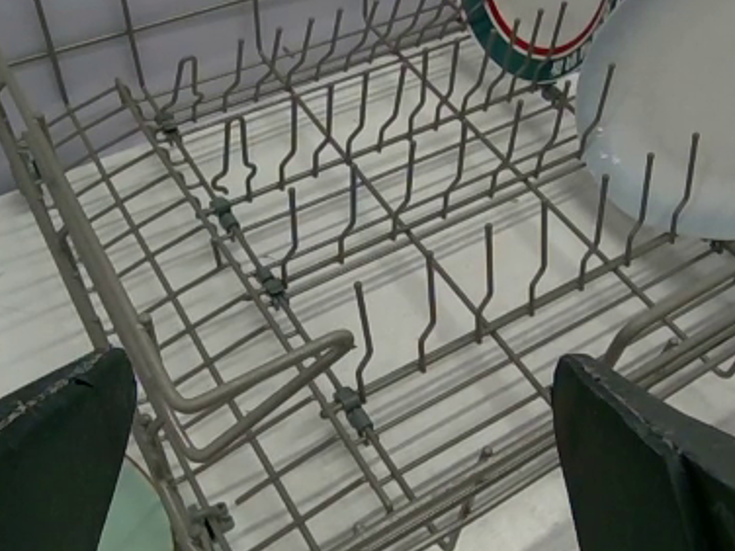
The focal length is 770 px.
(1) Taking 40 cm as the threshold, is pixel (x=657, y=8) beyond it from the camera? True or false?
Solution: True
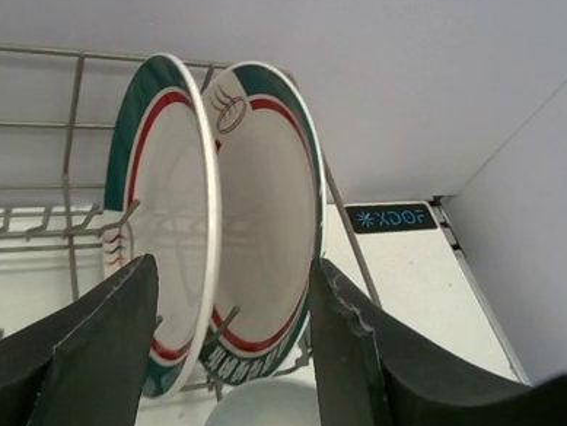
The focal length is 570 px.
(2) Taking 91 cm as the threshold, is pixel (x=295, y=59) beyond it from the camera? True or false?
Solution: False
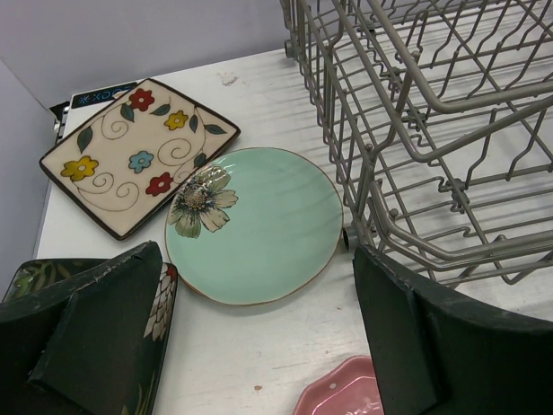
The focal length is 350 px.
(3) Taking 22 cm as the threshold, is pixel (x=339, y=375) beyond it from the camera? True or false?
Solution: True
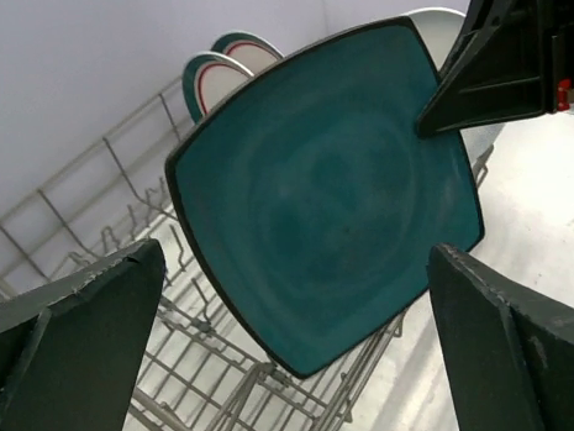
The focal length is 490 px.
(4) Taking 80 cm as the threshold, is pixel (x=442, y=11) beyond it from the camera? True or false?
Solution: False
